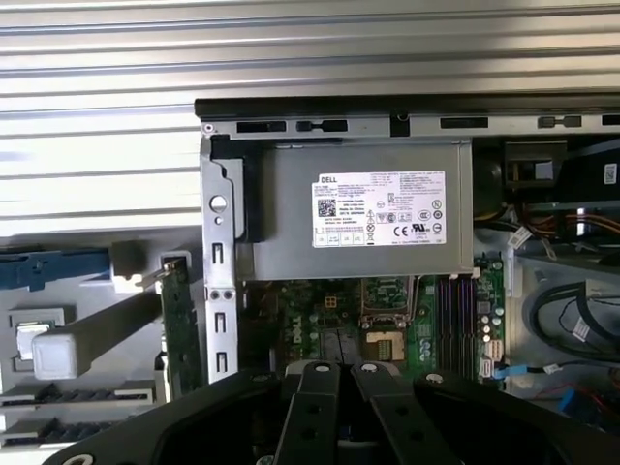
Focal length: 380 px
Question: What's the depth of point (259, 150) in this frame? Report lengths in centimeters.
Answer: ~21.4 centimeters

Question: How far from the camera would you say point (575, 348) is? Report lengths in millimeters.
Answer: ~384 millimeters

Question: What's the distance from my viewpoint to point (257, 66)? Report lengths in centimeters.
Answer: ~36.9 centimeters

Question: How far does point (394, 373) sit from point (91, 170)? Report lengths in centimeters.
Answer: ~36.8 centimeters

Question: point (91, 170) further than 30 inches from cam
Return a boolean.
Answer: false

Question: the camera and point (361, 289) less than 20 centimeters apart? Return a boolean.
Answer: false

